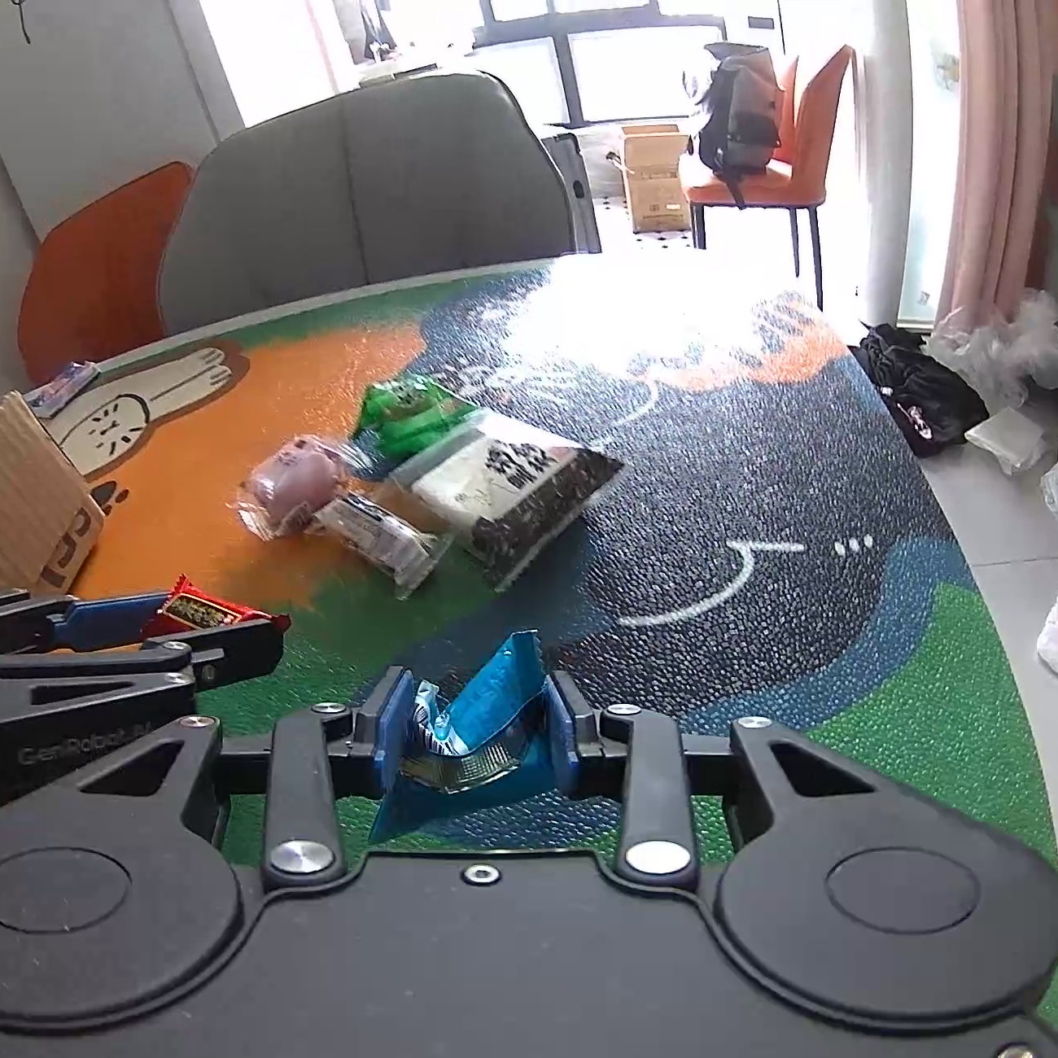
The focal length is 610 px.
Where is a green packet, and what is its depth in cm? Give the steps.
Position in the image: (412, 413)
Opposite edges: (386, 456), (432, 381)
Size in pixels = √((432 - 386)² + (456 - 381)²) = 88 px
True size ≈ 4.0 cm
Distance from the camera = focal length × true size / size in pixels = 610 × 4.0 / 88 = 27.7 cm
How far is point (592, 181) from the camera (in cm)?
253.4
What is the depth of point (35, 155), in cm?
69.8
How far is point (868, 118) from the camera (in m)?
1.056
